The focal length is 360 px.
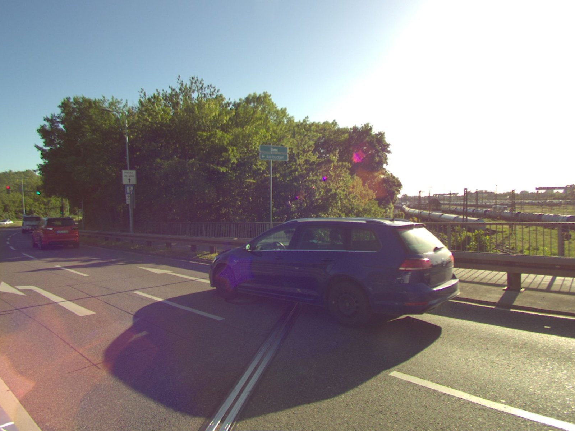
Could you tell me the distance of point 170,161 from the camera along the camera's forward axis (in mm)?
22048

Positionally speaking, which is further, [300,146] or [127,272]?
[300,146]

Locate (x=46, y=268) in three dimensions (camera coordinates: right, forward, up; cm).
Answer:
(-768, 1094, -165)

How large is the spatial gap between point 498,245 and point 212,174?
1825 centimetres

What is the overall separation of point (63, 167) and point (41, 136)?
7120 millimetres

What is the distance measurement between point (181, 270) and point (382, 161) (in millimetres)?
43892

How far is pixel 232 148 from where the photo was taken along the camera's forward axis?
71.9 feet

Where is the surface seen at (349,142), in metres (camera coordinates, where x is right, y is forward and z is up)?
(9.59, 56.25, 11.08)

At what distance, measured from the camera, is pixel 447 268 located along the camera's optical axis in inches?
163

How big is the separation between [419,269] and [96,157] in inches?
1054

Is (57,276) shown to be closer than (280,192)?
Yes

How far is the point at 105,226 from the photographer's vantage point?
1310 inches

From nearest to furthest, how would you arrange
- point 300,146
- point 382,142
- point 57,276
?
point 57,276, point 300,146, point 382,142

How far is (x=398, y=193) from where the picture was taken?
5333 centimetres

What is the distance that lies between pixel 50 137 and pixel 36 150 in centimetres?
194

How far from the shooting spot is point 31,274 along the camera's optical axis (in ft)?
31.8

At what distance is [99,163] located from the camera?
26.3 m

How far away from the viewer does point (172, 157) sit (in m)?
24.3

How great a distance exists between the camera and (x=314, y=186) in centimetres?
2109

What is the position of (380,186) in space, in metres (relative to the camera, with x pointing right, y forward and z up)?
(12.78, 50.85, 3.91)

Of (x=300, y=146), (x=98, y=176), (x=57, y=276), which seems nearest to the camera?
(x=57, y=276)

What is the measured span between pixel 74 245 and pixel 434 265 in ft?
56.3

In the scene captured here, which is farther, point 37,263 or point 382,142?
point 382,142
